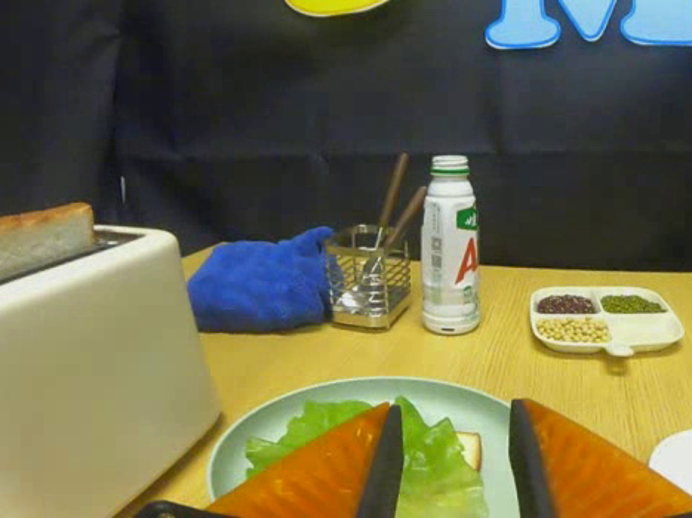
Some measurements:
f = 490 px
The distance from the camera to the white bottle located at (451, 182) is 46.2 cm.
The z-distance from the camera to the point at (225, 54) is 86.0 cm.
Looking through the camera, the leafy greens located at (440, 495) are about 21.3 cm away.
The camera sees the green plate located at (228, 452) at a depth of 29.6 cm.
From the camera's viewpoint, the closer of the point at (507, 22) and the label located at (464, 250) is the label located at (464, 250).
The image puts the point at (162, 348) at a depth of 29.6 cm.
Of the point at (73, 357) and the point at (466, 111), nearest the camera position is the point at (73, 357).
